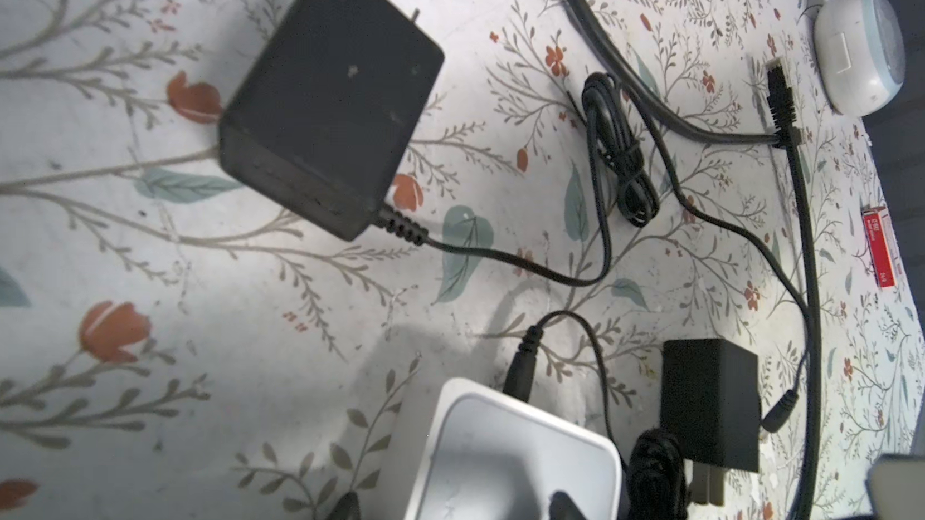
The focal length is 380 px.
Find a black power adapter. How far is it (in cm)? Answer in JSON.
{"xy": [322, 113], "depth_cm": 8.0}
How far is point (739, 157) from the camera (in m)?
0.243
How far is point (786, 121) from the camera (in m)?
0.268
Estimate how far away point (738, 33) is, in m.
0.265
